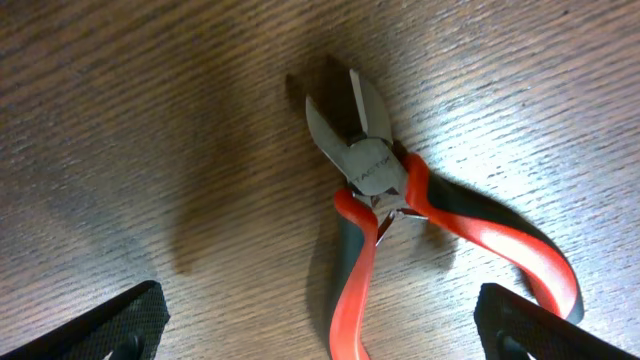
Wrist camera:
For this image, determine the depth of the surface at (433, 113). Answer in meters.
0.084 metres
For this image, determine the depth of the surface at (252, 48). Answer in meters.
0.075 metres
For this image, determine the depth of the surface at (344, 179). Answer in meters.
0.090 metres
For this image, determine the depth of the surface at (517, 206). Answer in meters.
0.097 metres
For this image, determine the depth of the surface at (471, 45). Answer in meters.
0.077 metres
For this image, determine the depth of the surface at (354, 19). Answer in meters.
0.073 metres
